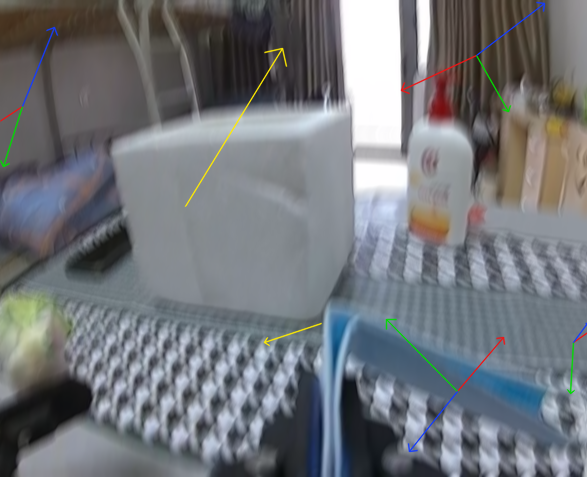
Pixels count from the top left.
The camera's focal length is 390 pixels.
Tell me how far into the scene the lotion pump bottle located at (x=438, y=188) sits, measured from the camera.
0.393 meters
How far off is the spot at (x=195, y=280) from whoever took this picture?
0.332 meters
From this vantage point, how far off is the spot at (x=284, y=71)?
3.385 meters
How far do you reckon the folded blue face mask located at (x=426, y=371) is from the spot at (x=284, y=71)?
3.645 meters
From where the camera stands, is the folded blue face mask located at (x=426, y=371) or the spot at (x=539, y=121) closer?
the folded blue face mask located at (x=426, y=371)
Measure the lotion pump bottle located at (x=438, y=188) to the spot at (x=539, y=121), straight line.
1.738 meters
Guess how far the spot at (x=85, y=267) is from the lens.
0.438 meters
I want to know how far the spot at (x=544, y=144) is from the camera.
1.394 meters
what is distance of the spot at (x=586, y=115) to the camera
1.817 meters
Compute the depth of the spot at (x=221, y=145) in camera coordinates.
0.269 meters
